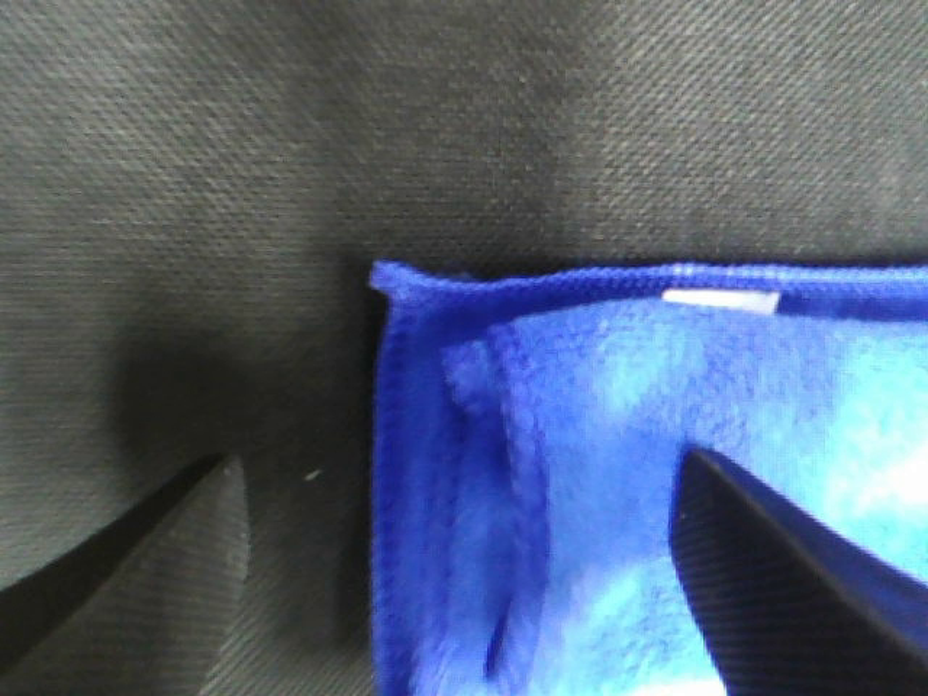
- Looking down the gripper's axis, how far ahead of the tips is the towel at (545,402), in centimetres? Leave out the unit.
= 1.5
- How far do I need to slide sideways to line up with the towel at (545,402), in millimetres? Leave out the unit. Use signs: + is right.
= +16
